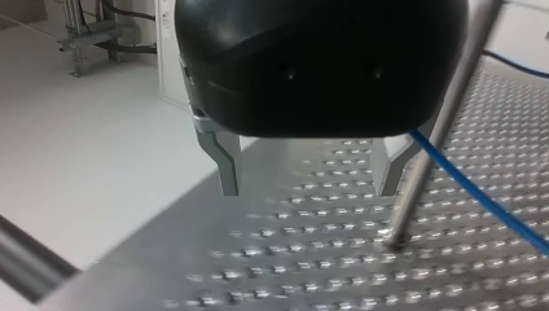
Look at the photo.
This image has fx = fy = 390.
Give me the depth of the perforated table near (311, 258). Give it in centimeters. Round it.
24
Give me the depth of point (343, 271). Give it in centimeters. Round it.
23
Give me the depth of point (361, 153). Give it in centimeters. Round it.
34
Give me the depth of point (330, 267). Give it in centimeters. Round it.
23
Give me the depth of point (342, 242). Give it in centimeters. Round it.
25
